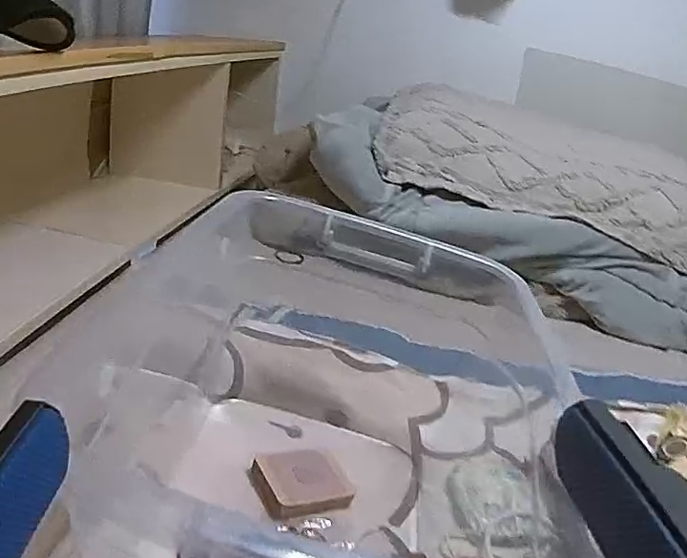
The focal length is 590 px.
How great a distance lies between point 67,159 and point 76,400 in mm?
870

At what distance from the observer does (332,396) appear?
0.605 meters

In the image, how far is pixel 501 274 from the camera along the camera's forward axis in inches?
19.64

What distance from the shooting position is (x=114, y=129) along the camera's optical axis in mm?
1070

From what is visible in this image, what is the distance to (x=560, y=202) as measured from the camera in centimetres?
91.1

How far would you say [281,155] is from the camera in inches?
42.19

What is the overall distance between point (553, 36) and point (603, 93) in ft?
0.566

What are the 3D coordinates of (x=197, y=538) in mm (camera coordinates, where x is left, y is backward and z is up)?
(46, -173, -85)

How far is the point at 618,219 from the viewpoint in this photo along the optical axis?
89.3 centimetres

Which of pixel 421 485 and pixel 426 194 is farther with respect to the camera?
pixel 426 194

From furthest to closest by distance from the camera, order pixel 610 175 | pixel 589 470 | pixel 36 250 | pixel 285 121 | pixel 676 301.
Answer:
pixel 285 121 > pixel 610 175 > pixel 676 301 > pixel 36 250 > pixel 589 470

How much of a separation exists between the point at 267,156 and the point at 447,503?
76.4cm

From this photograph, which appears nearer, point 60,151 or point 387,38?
point 60,151

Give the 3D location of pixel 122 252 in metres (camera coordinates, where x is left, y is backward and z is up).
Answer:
(0.306, -0.775, 0.035)

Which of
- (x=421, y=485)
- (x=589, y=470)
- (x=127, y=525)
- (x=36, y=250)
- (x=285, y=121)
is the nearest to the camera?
(x=589, y=470)

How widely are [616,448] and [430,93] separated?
3.640 feet

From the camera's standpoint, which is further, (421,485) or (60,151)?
(60,151)

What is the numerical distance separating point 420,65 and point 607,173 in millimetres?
528

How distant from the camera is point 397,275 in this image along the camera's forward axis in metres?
0.528

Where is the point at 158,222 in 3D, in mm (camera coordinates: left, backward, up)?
(295, -904, 88)

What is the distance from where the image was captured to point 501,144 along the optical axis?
3.181ft

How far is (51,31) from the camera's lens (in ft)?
1.645

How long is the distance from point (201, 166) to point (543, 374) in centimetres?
86.4
